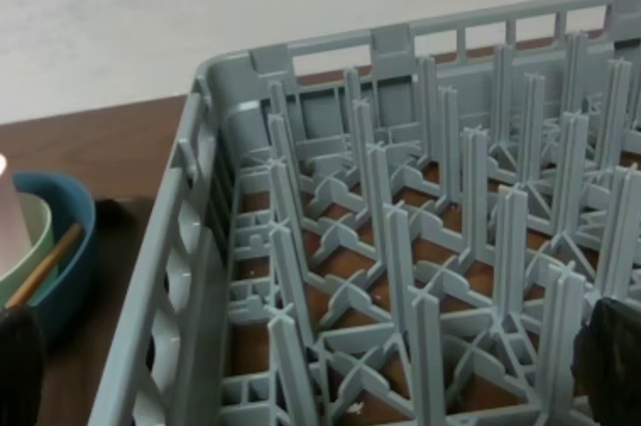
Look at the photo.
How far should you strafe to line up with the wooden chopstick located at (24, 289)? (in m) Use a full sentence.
The left-right offset of the wooden chopstick located at (24, 289) with respect to the end effector is 0.159m left.

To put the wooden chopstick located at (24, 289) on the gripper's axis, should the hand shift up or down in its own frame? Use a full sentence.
To aim directly at the wooden chopstick located at (24, 289), the end effector must shift, in its own frame, down.

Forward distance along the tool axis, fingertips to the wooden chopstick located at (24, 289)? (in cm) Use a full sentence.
Along the gripper's pointing direction, the wooden chopstick located at (24, 289) lies ahead of the fingertips by 17.6cm.

